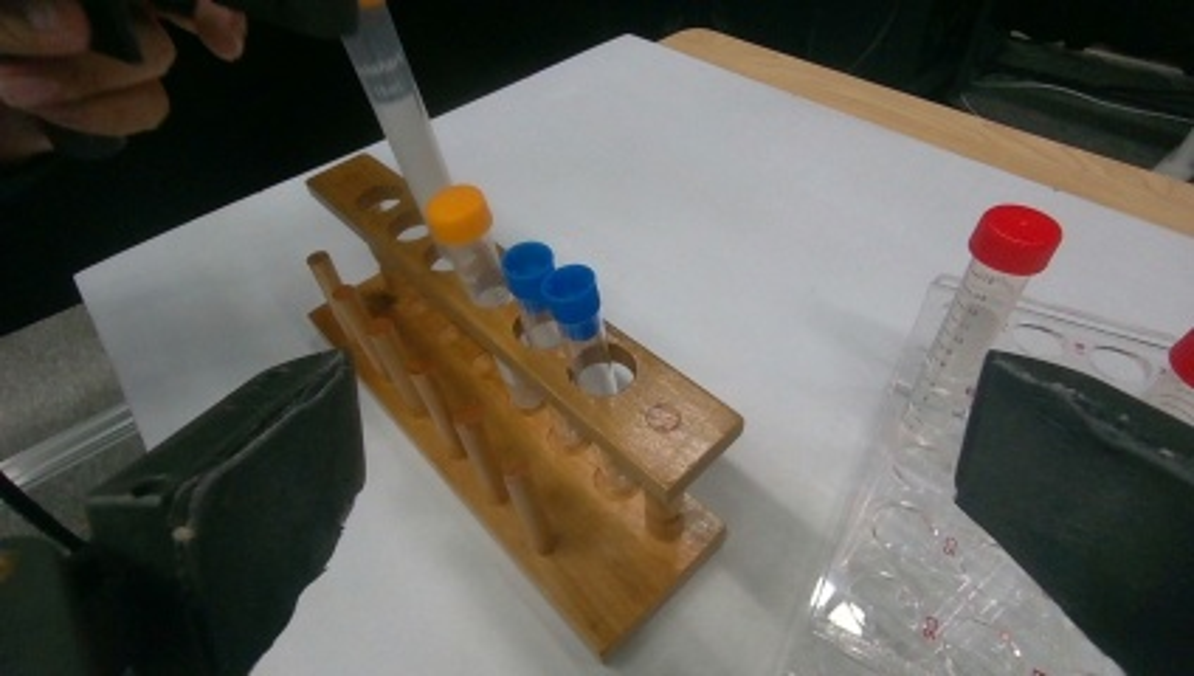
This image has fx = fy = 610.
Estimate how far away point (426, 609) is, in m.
0.24
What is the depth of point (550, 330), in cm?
20.3
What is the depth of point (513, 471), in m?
0.20
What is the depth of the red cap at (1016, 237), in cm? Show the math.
Physical span ≈ 2.0 cm
Opposite edges: (999, 271), (1030, 210)
Span in the image = √((1030 - 999)² + (271 - 210)²) = 68 px
Distance from the camera = focal length × physical span / span in the image = 610 × 2.0 / 68 = 17.9 cm
